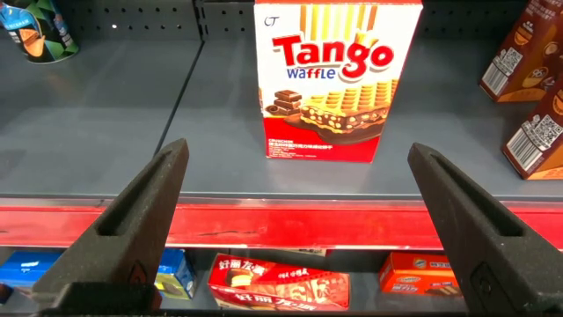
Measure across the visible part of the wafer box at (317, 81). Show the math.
Actual size ≈ 9.7 cm
Opposite edges: (259, 81), (398, 81)
Size in pixels = 398 − 259 = 139 px
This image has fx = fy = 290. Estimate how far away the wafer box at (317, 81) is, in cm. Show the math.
Depth = focal length × actual size ÷ size in pixels = 290 × 9.7 ÷ 139 = 20.2 cm
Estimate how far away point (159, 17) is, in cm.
42.0
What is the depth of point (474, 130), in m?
0.284
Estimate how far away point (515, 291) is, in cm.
6.6
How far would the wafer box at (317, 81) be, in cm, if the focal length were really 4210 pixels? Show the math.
Depth = focal length × actual size ÷ size in pixels = 4210 × 9.7 ÷ 139 = 293.8 cm
